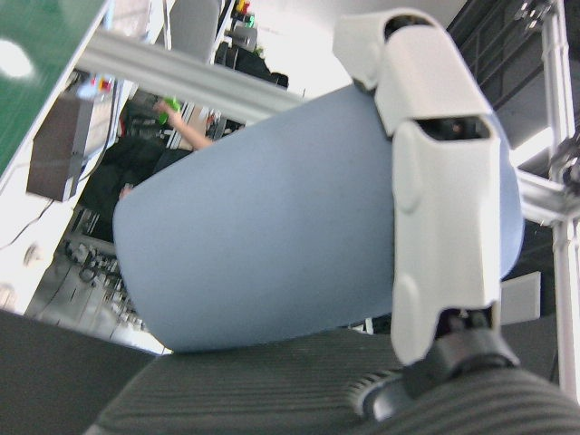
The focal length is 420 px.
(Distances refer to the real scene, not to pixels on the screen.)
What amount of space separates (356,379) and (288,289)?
0.086 feet

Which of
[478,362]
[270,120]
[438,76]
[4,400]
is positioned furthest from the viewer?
[4,400]

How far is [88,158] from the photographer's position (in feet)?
2.694

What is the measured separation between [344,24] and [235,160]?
0.150 ft

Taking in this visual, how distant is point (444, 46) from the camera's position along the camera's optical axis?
0.300ft

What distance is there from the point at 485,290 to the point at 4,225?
809 millimetres

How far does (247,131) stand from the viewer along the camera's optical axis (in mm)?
112

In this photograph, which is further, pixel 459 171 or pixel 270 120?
pixel 270 120

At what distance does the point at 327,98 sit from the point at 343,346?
2.61 inches

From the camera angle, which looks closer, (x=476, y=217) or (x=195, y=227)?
(x=476, y=217)

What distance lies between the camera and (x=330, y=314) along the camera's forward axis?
10.9 centimetres

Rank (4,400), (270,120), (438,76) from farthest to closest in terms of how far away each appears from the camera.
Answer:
(4,400) > (270,120) > (438,76)

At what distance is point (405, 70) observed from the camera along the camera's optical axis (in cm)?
8.8

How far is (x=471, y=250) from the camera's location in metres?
0.074

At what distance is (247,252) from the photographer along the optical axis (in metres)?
0.100

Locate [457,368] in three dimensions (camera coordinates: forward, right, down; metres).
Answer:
(0.067, 0.027, 0.024)

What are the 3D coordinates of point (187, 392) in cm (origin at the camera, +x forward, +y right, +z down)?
(8.5, -2.1, 3.5)

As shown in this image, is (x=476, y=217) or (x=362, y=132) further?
(x=362, y=132)

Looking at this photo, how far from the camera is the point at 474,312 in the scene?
74 millimetres

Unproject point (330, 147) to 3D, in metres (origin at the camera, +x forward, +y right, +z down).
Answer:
(0.100, 0.009, -0.018)

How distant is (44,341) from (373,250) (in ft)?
1.849

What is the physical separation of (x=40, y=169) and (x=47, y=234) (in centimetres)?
22.4

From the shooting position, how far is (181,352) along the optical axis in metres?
0.111
